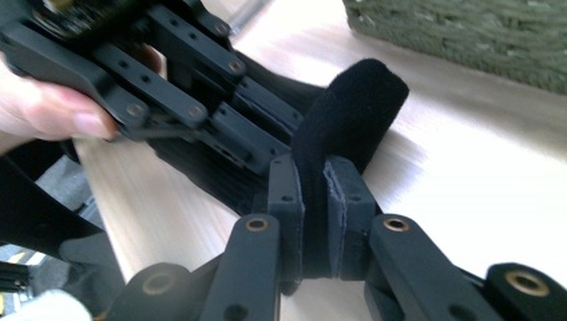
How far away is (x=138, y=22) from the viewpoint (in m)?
0.130

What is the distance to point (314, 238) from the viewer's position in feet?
0.282

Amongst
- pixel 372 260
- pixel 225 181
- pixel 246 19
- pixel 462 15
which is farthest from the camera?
pixel 246 19

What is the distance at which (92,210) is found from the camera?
4.109 feet

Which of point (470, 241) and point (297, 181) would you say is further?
point (470, 241)

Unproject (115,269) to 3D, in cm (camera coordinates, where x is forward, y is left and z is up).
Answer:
(27.0, 15.6, -10.3)

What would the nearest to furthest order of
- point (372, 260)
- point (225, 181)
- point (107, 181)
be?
point (372, 260) → point (225, 181) → point (107, 181)

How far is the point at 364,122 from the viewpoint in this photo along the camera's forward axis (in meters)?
0.096

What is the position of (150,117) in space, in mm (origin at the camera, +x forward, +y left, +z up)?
(113, 52, 17)

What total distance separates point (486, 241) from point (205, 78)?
0.454 ft

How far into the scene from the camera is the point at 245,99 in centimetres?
13.3

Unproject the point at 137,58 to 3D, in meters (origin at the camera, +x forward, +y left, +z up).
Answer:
(0.146, 0.074, 0.051)

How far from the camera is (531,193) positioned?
10.5cm

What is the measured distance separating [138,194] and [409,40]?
0.189 m

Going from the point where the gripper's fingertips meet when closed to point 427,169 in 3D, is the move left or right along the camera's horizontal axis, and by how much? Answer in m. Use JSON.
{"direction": "right", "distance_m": 0.053}

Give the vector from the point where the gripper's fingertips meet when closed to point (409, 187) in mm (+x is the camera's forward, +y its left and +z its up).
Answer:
(11, -45, -6)

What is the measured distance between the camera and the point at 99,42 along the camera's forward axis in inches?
4.60

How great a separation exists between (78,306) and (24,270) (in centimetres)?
140.4

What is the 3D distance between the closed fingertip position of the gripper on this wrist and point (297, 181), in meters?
0.030

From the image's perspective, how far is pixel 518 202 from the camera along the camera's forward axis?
105 millimetres

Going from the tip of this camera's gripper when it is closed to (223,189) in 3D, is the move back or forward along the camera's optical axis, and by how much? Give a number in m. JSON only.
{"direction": "forward", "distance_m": 0.042}

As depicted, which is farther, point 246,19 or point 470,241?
point 246,19

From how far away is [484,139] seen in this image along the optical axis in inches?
4.71

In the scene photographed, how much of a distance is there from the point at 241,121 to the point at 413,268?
76mm

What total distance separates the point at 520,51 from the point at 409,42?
0.167ft

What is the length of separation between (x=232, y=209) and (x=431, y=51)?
5.15 inches

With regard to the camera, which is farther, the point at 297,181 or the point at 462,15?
the point at 462,15
